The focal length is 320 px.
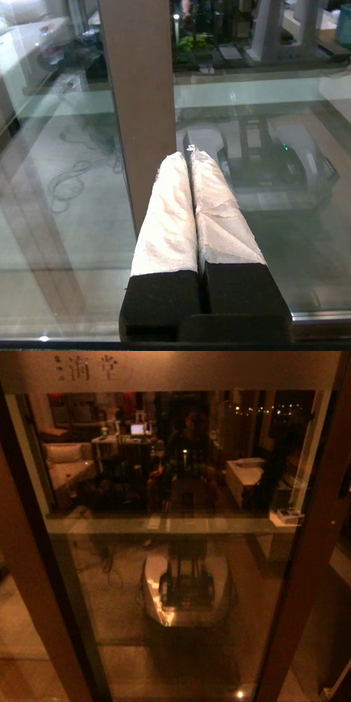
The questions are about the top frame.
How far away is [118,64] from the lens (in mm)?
373

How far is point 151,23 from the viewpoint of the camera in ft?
1.149

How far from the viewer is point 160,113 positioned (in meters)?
0.420

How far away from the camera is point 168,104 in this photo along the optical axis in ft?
1.354

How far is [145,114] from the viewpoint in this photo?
16.51 inches

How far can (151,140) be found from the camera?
0.444m

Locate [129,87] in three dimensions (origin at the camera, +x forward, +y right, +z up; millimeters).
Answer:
(394, -59, 110)

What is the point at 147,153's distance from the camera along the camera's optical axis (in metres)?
0.456

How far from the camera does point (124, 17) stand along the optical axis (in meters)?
0.342
